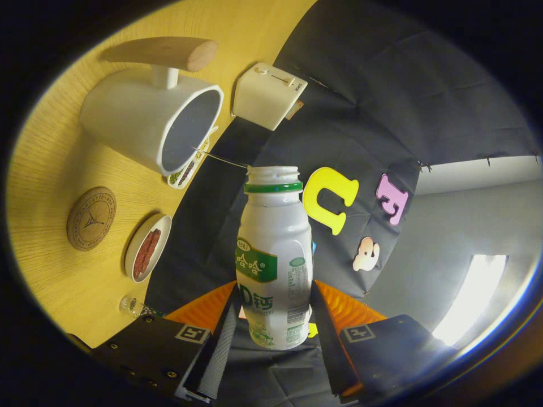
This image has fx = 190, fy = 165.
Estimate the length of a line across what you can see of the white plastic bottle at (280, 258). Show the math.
Actual size ~ 4.8 cm
Edges: (236, 258), (312, 258)
Size in pixels = 312 - 236 = 76 px
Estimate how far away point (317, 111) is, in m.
0.93
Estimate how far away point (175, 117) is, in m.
0.07
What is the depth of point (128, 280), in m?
0.35
